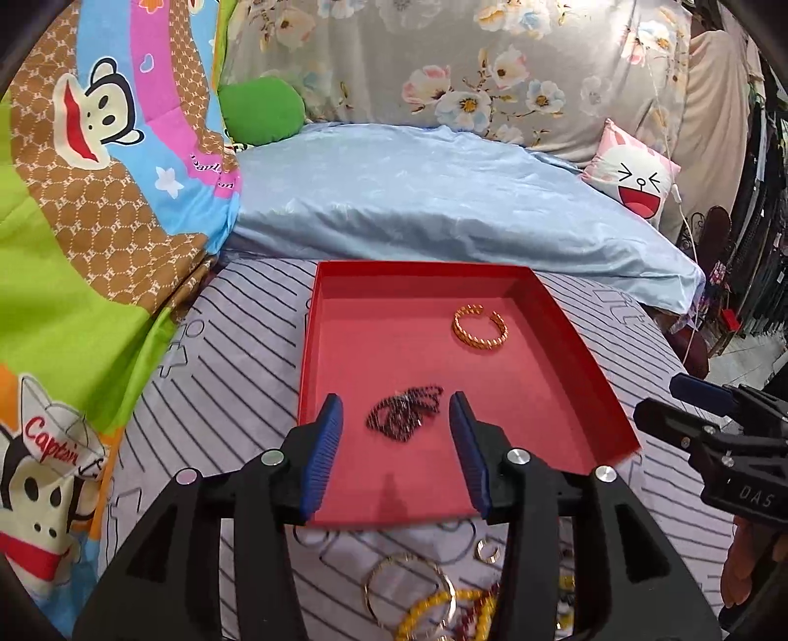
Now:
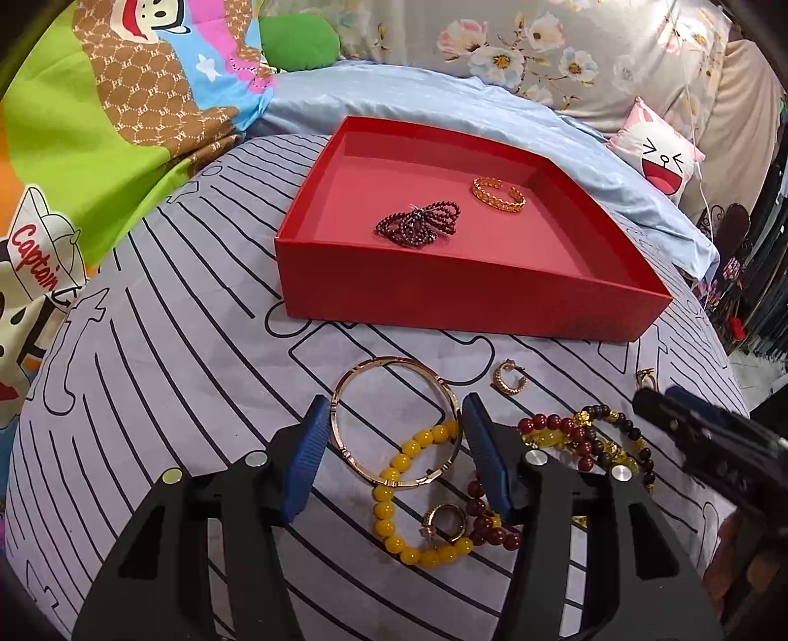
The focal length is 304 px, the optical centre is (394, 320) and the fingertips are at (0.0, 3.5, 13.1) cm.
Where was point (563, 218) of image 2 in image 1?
[545, 340]
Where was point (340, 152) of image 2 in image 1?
[320, 303]
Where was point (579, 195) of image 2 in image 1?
[559, 316]
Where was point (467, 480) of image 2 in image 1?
[456, 621]
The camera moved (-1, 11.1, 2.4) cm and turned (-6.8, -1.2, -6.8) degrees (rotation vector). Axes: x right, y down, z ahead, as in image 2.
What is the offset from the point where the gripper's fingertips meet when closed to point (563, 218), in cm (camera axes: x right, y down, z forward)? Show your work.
Match in image 1: (545, 340)
Lens distortion: too large to triangulate
Depth by eye ≈ 26.7 cm
Right of the camera ≈ 17.5 cm
Down from the camera ≈ -10.6 cm
From the fingertips = (right, down, depth) − fingertips = (17.5, -10.6, 26.7) − (0.0, 3.5, 13.1) = (17.5, -14.1, 13.6) cm
Between the fingers? no
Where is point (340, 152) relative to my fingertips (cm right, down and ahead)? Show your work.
Match in image 1: (320, 303)
Lens distortion: too large to triangulate
Depth by eye ≈ 25.7 cm
Right of the camera ≈ -5.2 cm
Down from the camera ≈ -16.2 cm
From the fingertips = (right, down, depth) − fingertips = (-5.2, -16.2, 25.7) − (0.0, 3.5, 13.1) = (-5.2, -19.7, 12.6) cm
Between the fingers? no
